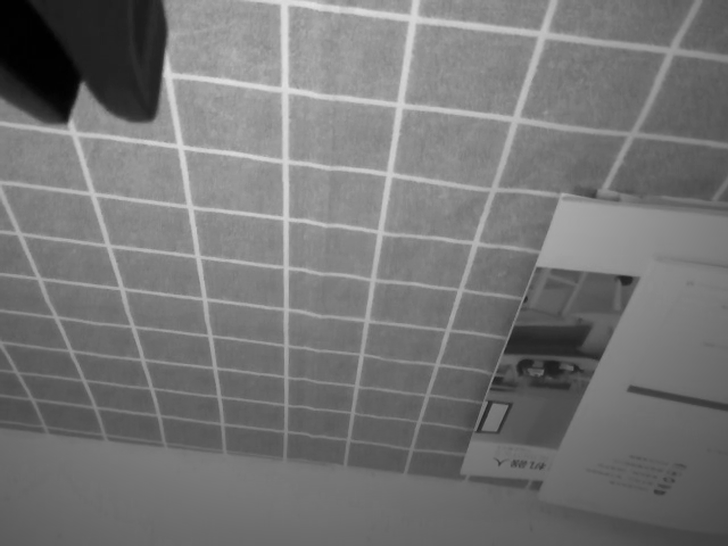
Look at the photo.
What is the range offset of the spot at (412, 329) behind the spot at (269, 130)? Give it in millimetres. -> 97
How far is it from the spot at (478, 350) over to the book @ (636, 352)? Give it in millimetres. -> 90
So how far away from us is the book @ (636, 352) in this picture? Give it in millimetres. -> 387
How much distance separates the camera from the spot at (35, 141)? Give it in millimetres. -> 341
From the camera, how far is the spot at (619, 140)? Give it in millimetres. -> 302
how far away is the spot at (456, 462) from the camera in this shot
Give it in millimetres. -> 529
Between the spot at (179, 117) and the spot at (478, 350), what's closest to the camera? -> spot at (179, 117)
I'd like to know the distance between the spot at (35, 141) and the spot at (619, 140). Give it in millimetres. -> 275
